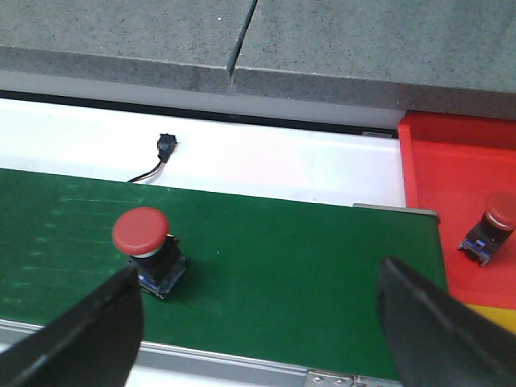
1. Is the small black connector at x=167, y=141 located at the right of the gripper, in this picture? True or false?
False
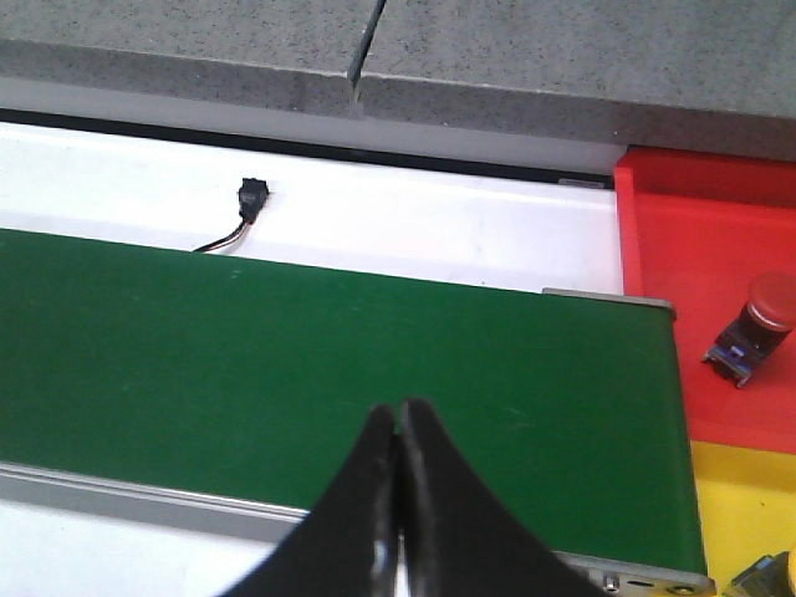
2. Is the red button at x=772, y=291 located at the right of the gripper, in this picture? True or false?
True
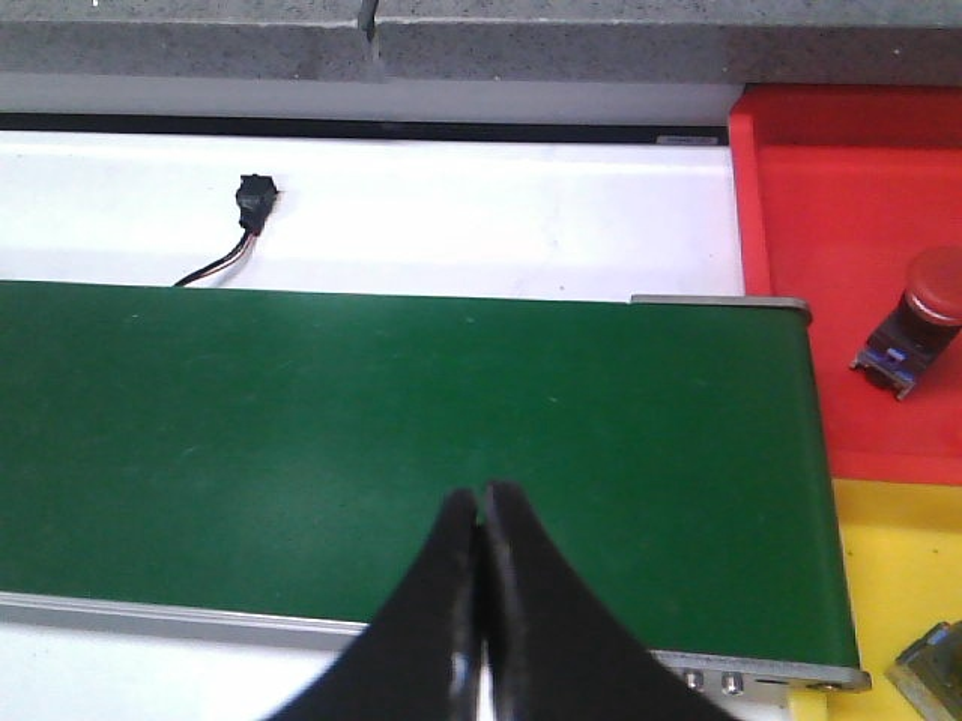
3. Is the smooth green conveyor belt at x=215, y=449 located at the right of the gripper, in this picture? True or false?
False
